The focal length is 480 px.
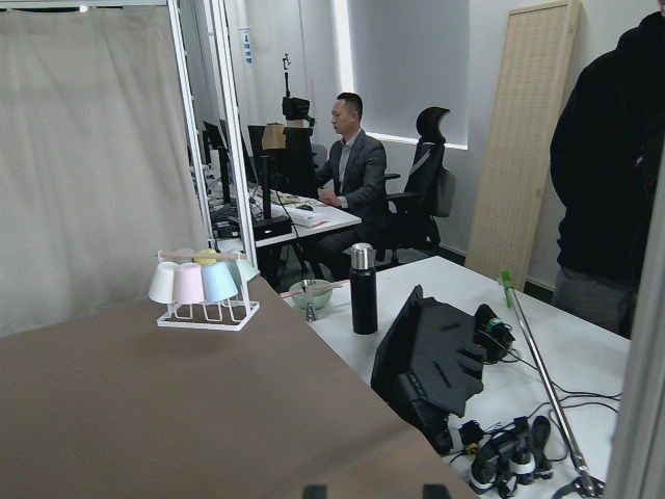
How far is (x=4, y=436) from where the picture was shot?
90.5 centimetres

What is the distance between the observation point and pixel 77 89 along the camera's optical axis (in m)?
1.260

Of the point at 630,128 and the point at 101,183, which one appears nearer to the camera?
the point at 630,128

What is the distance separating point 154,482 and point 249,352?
15.09 inches

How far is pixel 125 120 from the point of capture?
1315 mm

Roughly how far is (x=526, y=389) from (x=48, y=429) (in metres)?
0.967

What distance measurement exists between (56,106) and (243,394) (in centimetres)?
90.9

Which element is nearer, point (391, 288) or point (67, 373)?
point (67, 373)

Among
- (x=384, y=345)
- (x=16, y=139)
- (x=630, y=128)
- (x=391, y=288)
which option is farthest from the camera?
(x=391, y=288)

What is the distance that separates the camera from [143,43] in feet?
4.176

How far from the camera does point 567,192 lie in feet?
4.133

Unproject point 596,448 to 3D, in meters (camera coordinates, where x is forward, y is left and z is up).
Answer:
(0.852, -0.468, -0.357)

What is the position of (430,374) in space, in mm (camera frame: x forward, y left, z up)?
(869, -175, -229)

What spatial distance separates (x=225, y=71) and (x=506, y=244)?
2.223 meters

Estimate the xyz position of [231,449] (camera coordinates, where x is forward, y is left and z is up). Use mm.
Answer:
(815, 174, -342)

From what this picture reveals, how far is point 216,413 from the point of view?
910 mm

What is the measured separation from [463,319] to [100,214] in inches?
40.84

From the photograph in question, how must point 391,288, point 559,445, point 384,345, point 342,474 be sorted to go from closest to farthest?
point 342,474 → point 559,445 → point 384,345 → point 391,288

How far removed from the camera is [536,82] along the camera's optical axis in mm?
2483

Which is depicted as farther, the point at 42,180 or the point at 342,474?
the point at 42,180

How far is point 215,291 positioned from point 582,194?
0.947 metres

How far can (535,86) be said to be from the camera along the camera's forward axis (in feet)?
8.180

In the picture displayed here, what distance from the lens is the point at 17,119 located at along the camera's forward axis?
122.8 cm
